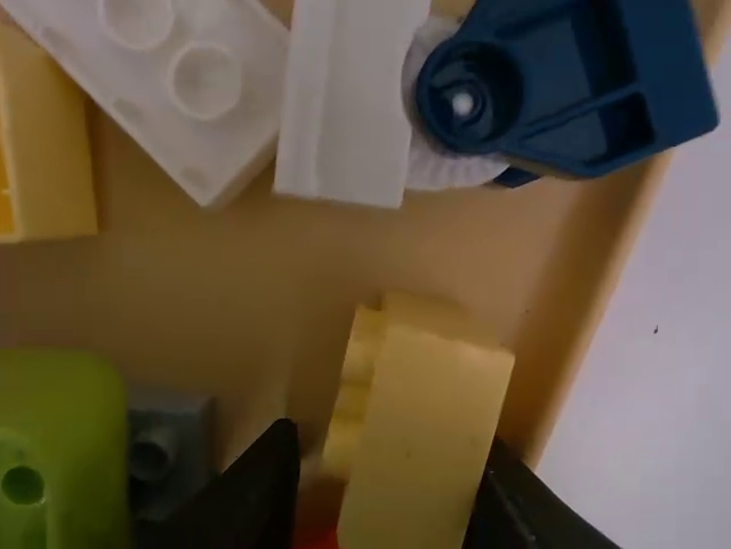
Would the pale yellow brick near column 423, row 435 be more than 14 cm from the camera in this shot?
No

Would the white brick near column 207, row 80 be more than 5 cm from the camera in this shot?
Yes

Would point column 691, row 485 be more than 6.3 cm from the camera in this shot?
Yes

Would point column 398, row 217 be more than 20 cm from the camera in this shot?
No

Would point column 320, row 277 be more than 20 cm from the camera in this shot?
No

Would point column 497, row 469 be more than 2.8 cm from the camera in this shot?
Yes

